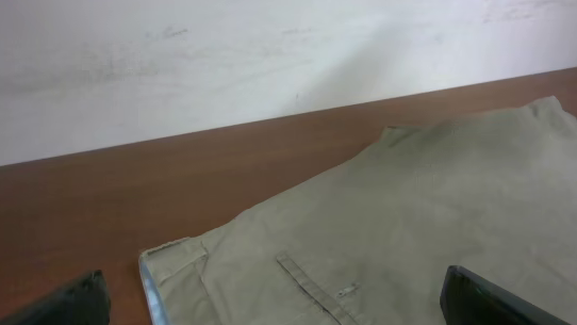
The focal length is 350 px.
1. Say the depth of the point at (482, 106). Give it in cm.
59.0
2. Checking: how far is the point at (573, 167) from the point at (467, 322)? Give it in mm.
446
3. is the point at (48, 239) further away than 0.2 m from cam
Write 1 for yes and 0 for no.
1
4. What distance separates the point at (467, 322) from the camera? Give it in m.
0.084
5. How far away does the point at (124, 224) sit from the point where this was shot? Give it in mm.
410
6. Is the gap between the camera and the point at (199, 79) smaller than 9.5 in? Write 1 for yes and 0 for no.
0
